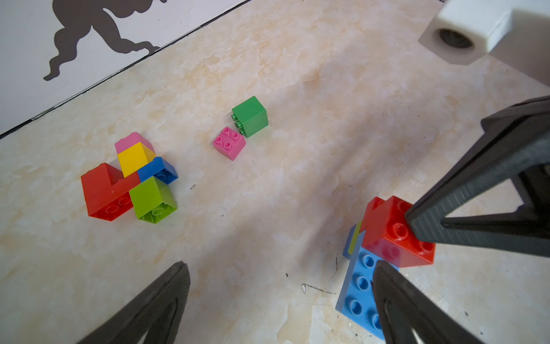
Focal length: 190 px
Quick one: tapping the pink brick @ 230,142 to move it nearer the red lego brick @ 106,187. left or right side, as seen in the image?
right
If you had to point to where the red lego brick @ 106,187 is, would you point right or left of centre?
left
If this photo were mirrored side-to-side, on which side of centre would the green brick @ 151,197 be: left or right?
right
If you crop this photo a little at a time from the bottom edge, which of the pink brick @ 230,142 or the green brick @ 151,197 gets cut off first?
the green brick
